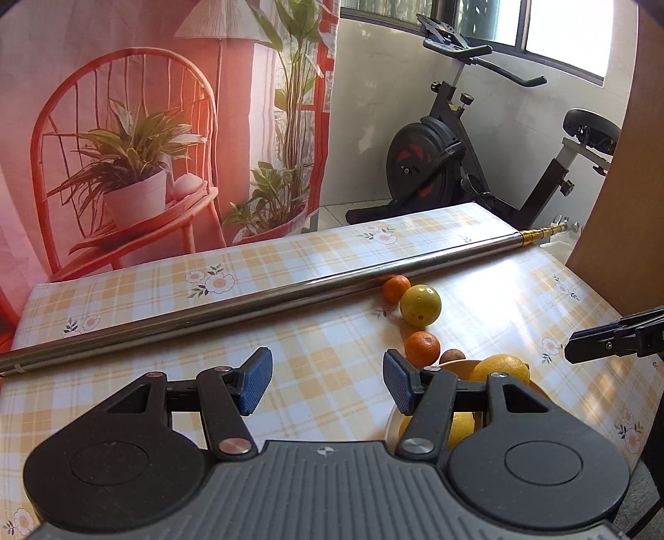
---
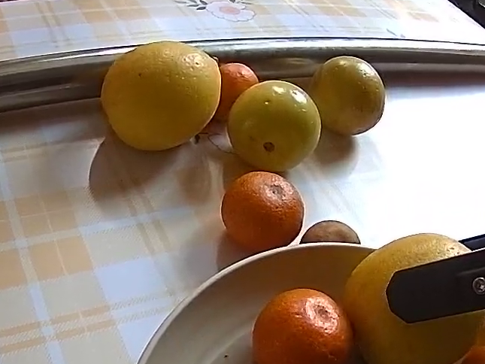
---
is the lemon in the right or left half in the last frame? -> left
